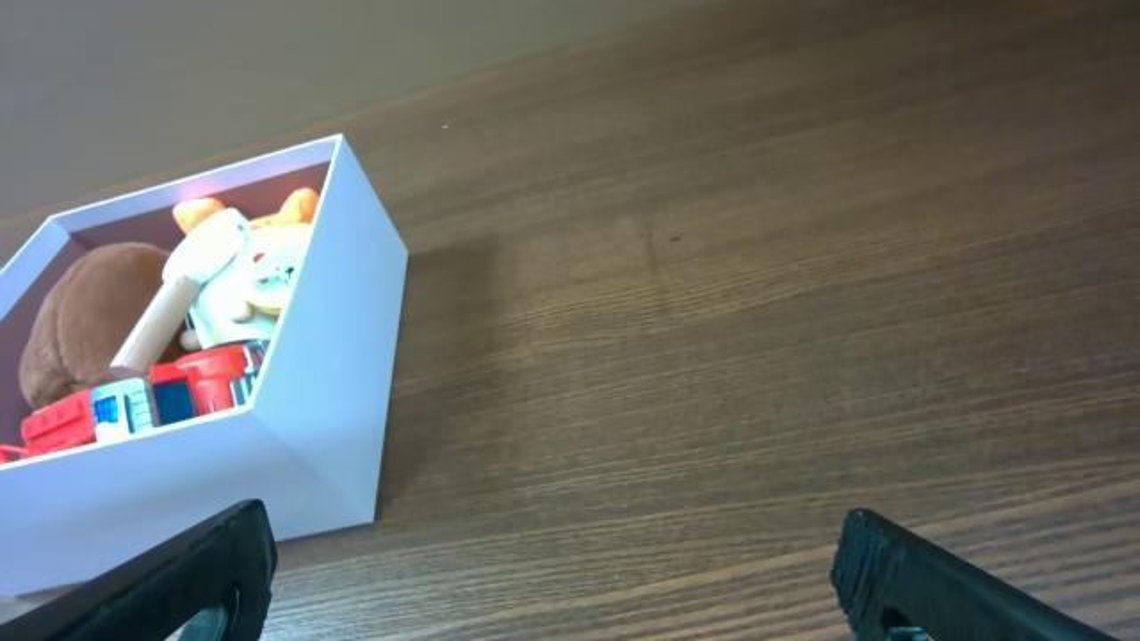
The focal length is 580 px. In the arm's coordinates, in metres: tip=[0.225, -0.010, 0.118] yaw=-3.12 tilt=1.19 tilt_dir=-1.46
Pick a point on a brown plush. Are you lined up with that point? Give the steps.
Brown plush: pixel (97, 301)
Spot straight below the gripper: below the image
Offset right in the image ≈ -0.248 m
Offset up in the image ≈ 0.155 m
Image right, in the arm's axes = (cos(yaw), sin(yaw)) = (cos(-3.12), sin(-3.12)) = (-1.000, -0.022)
Image up, in the arm's axes = (-sin(yaw), cos(yaw)) = (0.022, -1.000)
Move = offset right × image right + offset up × image up = -0.248 × (-1.000, -0.022) + 0.155 × (0.022, -1.000) = (0.251, -0.150) m
New position = tip + move = (0.225, -0.010) + (0.251, -0.150) = (0.476, -0.160) m
Length of the move = √(0.251² + (-0.150)²) = 0.292 m
Lined up (within 0.02 m)? 0.292 ≥ 0.02, so no
